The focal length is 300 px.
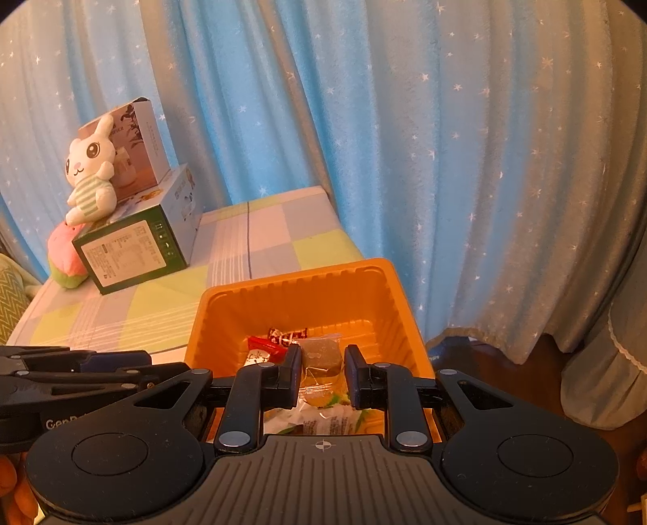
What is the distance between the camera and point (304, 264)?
1.492 feet

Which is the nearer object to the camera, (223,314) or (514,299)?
(223,314)

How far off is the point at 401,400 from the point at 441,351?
1.21m

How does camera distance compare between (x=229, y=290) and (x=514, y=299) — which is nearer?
(x=229, y=290)

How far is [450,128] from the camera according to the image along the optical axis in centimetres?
60.6

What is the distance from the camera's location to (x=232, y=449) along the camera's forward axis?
0.05 m

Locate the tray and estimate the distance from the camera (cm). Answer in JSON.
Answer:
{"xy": [364, 295], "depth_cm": 33.9}

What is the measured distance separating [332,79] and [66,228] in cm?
68.4

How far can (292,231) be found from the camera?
1.776 feet

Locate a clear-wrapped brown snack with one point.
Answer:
[322,355]

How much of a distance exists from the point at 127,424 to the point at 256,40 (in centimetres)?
74.5

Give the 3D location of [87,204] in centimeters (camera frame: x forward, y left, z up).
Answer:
(40.3, 41.4, 13.2)

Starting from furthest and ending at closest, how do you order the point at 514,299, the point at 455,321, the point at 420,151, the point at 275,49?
1. the point at 455,321
2. the point at 514,299
3. the point at 420,151
4. the point at 275,49

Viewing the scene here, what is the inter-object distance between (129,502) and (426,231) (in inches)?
31.94

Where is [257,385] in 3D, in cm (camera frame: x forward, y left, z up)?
(8.1, 1.8, -3.0)

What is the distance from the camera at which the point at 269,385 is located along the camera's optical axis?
91 mm

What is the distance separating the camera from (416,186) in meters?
0.69

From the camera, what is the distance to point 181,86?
51.7 cm

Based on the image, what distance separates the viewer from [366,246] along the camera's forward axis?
882mm
